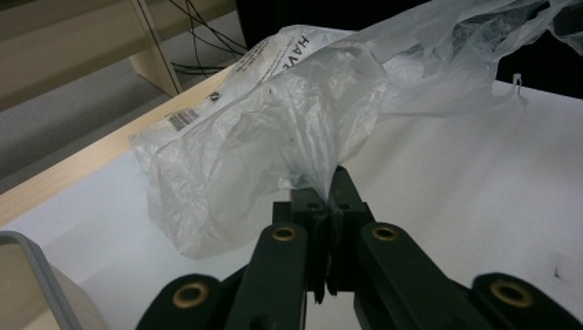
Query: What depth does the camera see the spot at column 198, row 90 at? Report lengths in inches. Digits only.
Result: 20.7
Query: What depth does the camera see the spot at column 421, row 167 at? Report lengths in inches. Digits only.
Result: 12.9
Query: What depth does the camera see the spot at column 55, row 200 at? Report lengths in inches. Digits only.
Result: 14.2
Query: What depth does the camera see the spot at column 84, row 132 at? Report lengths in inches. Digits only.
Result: 66.3
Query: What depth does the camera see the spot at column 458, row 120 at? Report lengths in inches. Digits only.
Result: 14.7
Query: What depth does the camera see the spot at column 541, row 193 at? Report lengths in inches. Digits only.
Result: 11.4
